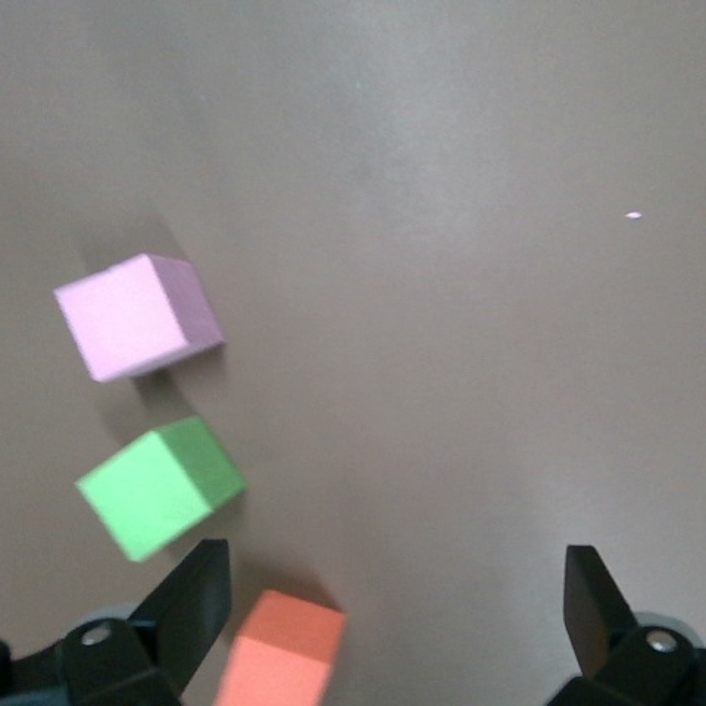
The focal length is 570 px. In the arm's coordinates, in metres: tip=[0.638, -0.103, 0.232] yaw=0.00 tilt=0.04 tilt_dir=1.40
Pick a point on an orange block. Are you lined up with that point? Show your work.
Orange block: at (284, 650)
Going straight down, the gripper lands at: (417, 433)
Offset right in the image ≈ -0.085 m
Offset up in the image ≈ -0.127 m
Image right, in the arm's axes = (cos(yaw), sin(yaw)) = (cos(0.00), sin(0.00)) = (1.000, 0.000)
Image up, in the arm's axes = (-sin(yaw), cos(yaw)) = (0.000, 1.000)
Move = offset right · image right + offset up · image up = -0.085 · (1.000, 0.000) + (-0.127) · (0.000, 1.000) = (-0.085, -0.127) m
Goal = tip + move = (0.638, -0.103) + (-0.085, -0.127) = (0.553, -0.230) m
Distance to move = √((-0.085)² + (-0.127)²) = 0.153 m
Lined up (within 0.02 m)? 0.153 ≥ 0.02, so no
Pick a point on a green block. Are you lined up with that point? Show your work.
Green block: at (172, 477)
Going straight down, the gripper lands at: (417, 433)
Offset right in the image ≈ -0.149 m
Offset up in the image ≈ -0.015 m
Image right, in the arm's axes = (cos(yaw), sin(yaw)) = (cos(0.00), sin(0.00)) = (1.000, 0.000)
Image up, in the arm's axes = (-sin(yaw), cos(yaw)) = (0.000, 1.000)
Move = offset right · image right + offset up · image up = -0.149 · (1.000, 0.000) + (-0.015) · (0.000, 1.000) = (-0.149, -0.015) m
Goal = tip + move = (0.638, -0.103) + (-0.149, -0.015) = (0.489, -0.118) m
Distance to move = √((-0.149)² + (-0.015)²) = 0.150 m
Lined up (within 0.02 m)? 0.150 ≥ 0.02, so no
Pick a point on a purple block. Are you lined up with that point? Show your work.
Purple block: at (140, 315)
Going straight down, the gripper lands at: (417, 433)
Offset right in the image ≈ -0.163 m
Offset up in the image ≈ 0.084 m
Image right, in the arm's axes = (cos(yaw), sin(yaw)) = (cos(0.00), sin(0.00)) = (1.000, 0.000)
Image up, in the arm's axes = (-sin(yaw), cos(yaw)) = (0.000, 1.000)
Move = offset right · image right + offset up · image up = -0.163 · (1.000, 0.000) + 0.084 · (0.000, 1.000) = (-0.163, 0.084) m
Goal = tip + move = (0.638, -0.103) + (-0.163, 0.084) = (0.475, -0.019) m
Distance to move = √((-0.163)² + 0.084²) = 0.183 m
Lined up (within 0.02 m)? 0.183 ≥ 0.02, so no
